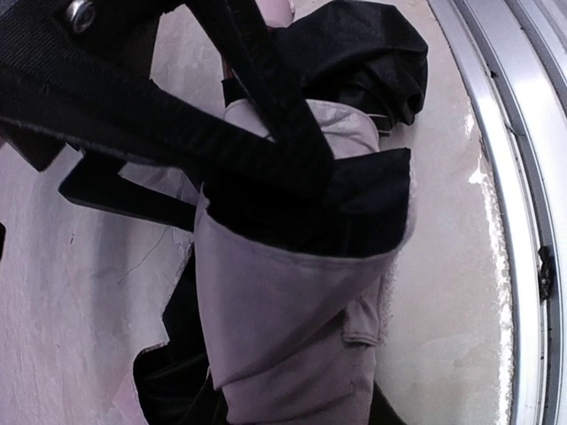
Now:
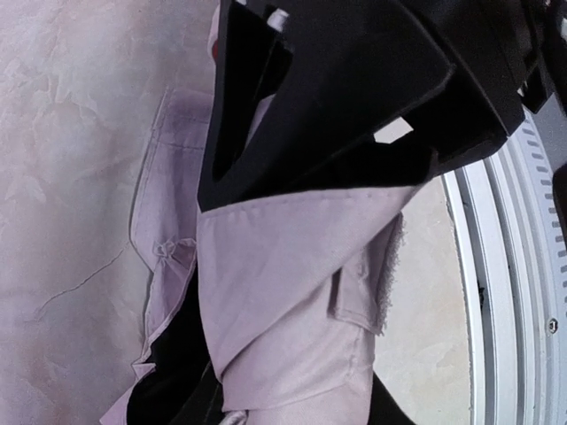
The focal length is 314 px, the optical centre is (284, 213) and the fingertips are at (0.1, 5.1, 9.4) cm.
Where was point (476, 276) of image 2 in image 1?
[529, 237]
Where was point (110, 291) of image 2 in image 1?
[155, 266]
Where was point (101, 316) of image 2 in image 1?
[150, 285]
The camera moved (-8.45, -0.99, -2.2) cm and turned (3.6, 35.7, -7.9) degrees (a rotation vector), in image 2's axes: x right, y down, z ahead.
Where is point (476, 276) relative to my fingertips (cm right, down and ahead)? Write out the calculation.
Same point in image 1: (529, 237)
Lens distortion: noticeable, but triangulation still works here
Without the rotation = (529, 237) rotated by (-3.6, -35.7, 7.9) degrees = (292, 265)
Disparity in x = 292 - 476 = -184 px
Pixels from centre = 292 - 284 = 8 px
Depth = (focal length * move right - pixels from centre * move ahead) / disparity = (314 * (-8.45) - 8 * (-2.2)) / (-184) = (-2653.3 - (-17.6)) / (-184) = -2635.7 / (-184) = 14.3 cm
Right of the camera ~ 10.2 cm
Down from the camera ~ 3.4 cm
From the fingertips = (right, down, depth) - fingertips = (10.2, 3.4, 14.3) - (0.1, 5.1, 9.4) = (10.1, -1.7, 4.9) cm
Between the fingers? no
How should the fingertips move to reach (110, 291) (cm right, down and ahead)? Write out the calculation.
Same point in image 1: (155, 266)
Lens distortion: noticeable, but triangulation still works here
Without the rotation = (155, 266) rotated by (-3.6, -35.7, 7.9) degrees = (-243, 283)
Disparity in x = -243 - 110 = -353 px
Pixels from centre = -243 - 284 = -527 px
Depth = (focal length * move right - pixels from centre * move ahead) / disparity = (314 * (-8.45) - (-527) * (-2.2)) / (-353) = (-2653.3 - 1159.4) / (-353) = -3812.7 / (-353) = 10.8 cm
Right of the camera ~ -6.9 cm
Down from the camera ~ 3.1 cm
From the fingertips = (right, down, depth) - fingertips = (-6.9, 3.1, 10.8) - (0.1, 5.1, 9.4) = (-7.0, -2.0, 1.4) cm
Between the fingers? no
